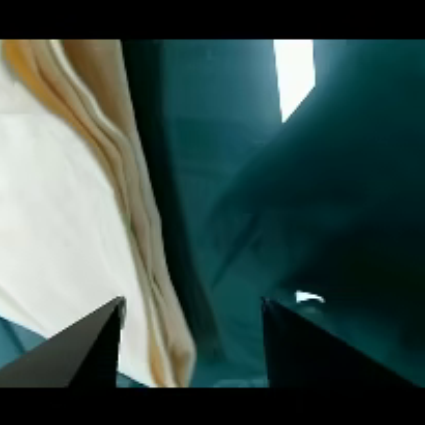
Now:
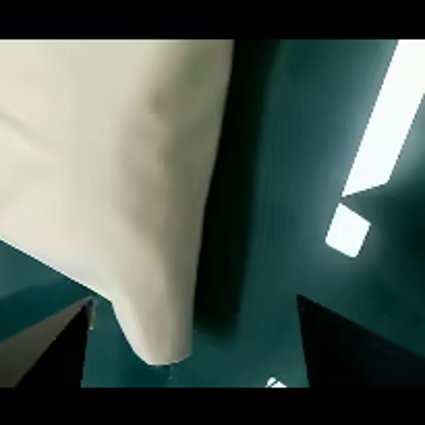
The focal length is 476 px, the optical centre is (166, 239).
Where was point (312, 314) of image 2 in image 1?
on the gripper
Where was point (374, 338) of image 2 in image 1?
on the gripper
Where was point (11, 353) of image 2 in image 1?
on the gripper
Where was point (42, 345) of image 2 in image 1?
on the gripper
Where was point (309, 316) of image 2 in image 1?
on the gripper
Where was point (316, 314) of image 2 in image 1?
on the gripper
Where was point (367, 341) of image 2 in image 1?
on the gripper
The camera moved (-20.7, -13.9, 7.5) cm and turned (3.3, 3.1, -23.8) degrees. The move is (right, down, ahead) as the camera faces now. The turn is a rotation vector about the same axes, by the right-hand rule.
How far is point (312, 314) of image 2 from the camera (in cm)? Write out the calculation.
Match in image 1: it moves with the camera, so can't triangulate
Depth ≈ 15.3 cm
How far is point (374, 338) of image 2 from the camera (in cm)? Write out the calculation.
Match in image 1: it moves with the camera, so can't triangulate
Depth ≈ 13.1 cm
